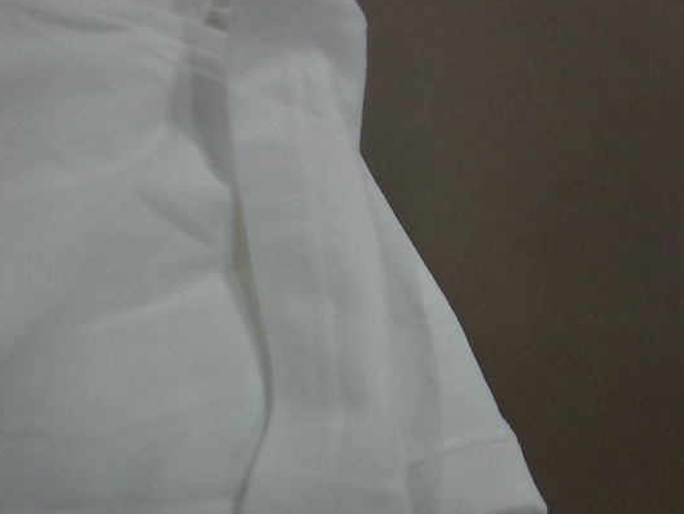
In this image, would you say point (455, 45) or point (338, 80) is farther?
point (455, 45)

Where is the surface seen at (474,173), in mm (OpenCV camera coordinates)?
(53, -33, 237)

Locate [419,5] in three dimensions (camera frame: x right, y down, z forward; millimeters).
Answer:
(35, -112, 268)

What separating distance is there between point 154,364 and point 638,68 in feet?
0.94

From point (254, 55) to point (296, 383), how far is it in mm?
118

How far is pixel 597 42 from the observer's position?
0.31 meters

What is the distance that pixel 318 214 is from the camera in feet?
0.63

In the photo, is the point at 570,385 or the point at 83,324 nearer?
the point at 83,324

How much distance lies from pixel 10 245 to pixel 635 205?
24.5 cm

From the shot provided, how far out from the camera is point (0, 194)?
0.16 metres

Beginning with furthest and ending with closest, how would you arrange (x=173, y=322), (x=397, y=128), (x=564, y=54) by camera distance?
(x=564, y=54)
(x=397, y=128)
(x=173, y=322)

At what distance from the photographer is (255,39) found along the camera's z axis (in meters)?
0.22

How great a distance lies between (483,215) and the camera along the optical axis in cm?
22.9

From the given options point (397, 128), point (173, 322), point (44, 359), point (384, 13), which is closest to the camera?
point (44, 359)

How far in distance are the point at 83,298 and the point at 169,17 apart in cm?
10.9

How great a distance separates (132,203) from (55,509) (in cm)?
8.4

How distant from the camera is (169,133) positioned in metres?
0.19

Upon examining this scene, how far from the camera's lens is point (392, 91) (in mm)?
239

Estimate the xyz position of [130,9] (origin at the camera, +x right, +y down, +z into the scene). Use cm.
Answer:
(-7.3, -8.5, 20.5)

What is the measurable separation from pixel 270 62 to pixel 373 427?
132mm

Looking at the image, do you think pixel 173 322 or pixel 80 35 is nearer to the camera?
pixel 173 322

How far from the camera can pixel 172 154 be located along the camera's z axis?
0.19m

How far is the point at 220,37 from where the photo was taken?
213mm
